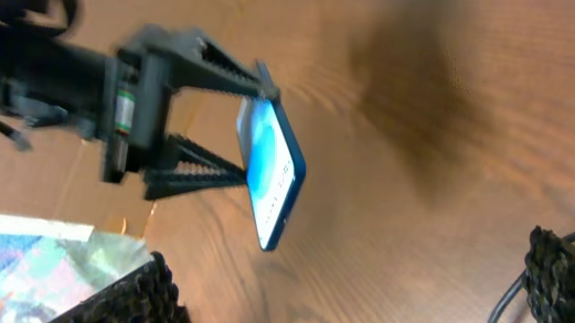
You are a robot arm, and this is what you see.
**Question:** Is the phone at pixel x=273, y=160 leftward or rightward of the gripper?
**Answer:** left

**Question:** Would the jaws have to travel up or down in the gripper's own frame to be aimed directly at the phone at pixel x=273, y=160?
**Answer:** down

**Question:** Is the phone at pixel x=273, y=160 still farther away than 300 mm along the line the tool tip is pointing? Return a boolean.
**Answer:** false

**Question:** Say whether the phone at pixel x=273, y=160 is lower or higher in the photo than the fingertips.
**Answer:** higher

